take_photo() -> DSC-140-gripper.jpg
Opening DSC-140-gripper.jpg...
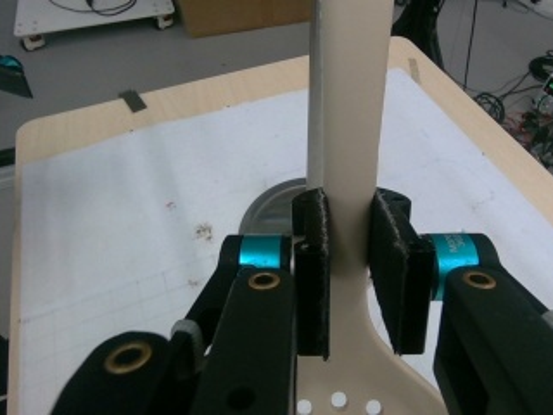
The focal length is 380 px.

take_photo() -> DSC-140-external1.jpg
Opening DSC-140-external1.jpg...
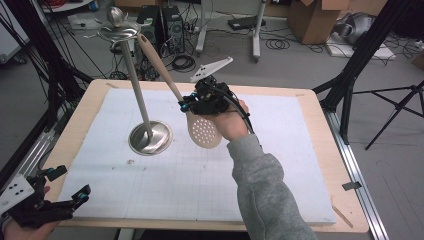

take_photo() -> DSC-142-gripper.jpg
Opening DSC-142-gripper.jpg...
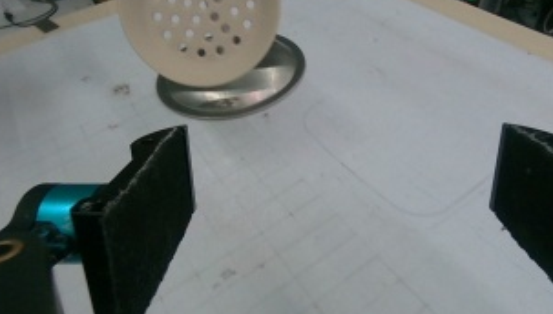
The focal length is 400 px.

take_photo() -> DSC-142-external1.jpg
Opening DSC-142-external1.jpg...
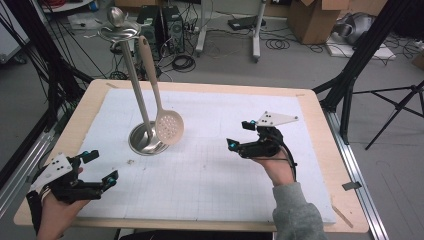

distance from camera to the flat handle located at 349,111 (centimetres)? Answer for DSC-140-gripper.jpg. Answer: about 8.8 centimeters
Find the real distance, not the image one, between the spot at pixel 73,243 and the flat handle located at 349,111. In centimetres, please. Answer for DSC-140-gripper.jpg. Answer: about 37.2 centimeters
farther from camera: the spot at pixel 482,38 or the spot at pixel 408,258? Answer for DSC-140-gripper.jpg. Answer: the spot at pixel 482,38
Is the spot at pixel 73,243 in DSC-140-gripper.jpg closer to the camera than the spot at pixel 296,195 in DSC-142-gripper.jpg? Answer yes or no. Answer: no
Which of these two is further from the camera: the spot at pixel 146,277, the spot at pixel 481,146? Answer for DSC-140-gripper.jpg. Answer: the spot at pixel 481,146
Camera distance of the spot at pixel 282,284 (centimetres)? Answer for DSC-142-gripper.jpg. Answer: about 24.0 centimeters
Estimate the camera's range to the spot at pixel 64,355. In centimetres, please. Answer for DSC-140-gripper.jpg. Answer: about 32.1 centimeters
